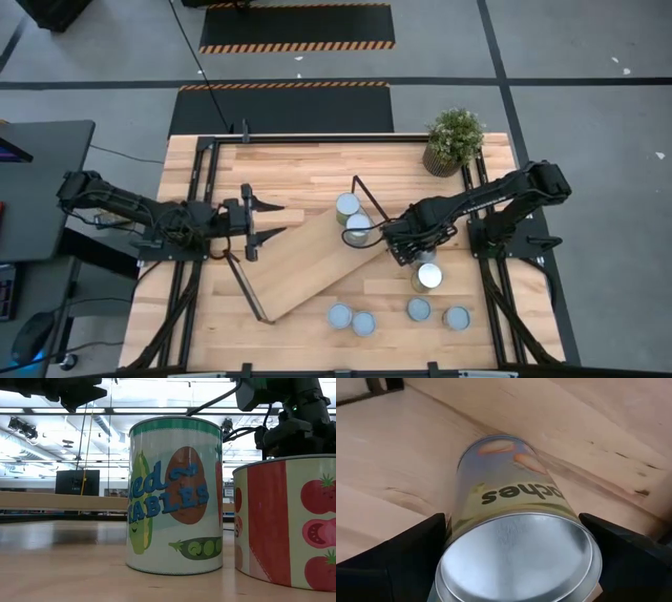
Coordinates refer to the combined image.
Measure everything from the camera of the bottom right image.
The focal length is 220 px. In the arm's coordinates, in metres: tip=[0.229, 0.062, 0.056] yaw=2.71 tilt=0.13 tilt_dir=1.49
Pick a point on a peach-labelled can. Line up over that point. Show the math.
Peach-labelled can: pixel (513, 536)
Where the gripper would land: (515, 520)
Error right in the picture ≈ -0.003 m
Error up in the picture ≈ 0.007 m (measured in the arm's xy plane; from this camera angle, the point appears below the landing spot)
Picture right, in the arm's axes = (cos(yaw), sin(yaw)) = (cos(2.71), sin(2.71)) = (-0.908, 0.418)
Picture up, in the arm's axes = (-sin(yaw), cos(yaw)) = (-0.418, -0.908)
Move = error right × picture right + error up × picture up = -0.003 × (-0.908, 0.418) + 0.007 × (-0.418, -0.908) = (0.000, -0.008) m
Goal = tip + move = (0.229, 0.062) + (0.000, -0.008) = (0.229, 0.054) m
Distance to move = √(0.000² + (-0.008)²) = 0.008 m
Lined up before the move (within 0.02 m)? 0.008 < 0.02, so yes
